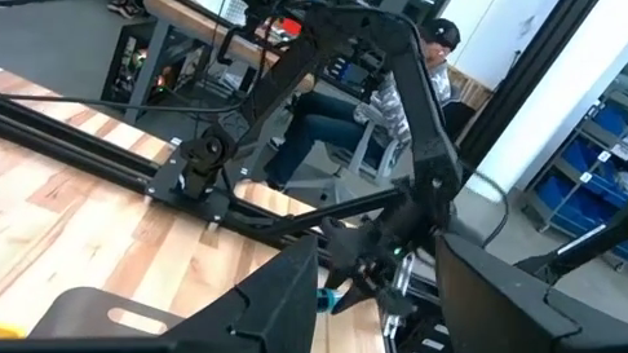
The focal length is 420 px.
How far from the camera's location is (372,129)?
7.573 feet

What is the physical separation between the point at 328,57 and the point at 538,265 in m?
0.525

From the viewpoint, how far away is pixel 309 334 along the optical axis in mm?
90

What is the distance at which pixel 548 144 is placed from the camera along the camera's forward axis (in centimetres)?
436.2

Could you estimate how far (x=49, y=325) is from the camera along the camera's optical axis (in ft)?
1.235

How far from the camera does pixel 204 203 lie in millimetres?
693

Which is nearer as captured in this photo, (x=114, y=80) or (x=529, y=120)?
(x=114, y=80)

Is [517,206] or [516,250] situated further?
[517,206]

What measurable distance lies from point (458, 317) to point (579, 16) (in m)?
0.617

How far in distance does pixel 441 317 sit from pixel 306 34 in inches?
22.24

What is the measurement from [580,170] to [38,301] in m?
4.859

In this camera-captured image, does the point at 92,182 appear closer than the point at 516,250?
Yes

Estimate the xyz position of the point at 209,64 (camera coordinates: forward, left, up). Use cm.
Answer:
(319.4, 76.7, 83.8)

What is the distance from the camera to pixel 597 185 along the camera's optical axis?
4138 millimetres

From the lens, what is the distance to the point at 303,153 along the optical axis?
2.476 m

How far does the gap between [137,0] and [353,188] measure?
10.955ft

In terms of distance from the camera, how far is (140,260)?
0.565 metres

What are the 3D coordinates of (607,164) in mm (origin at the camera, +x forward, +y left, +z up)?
(4222, -3146, 126)

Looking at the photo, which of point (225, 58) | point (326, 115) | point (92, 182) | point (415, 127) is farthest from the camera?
point (326, 115)

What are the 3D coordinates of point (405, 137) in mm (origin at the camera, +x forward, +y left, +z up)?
(2231, -494, 209)

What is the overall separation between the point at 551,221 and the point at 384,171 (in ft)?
9.066

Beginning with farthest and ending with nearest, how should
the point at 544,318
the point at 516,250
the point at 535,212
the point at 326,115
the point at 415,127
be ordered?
the point at 535,212 > the point at 516,250 > the point at 326,115 > the point at 415,127 > the point at 544,318

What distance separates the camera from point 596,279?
3.791 meters
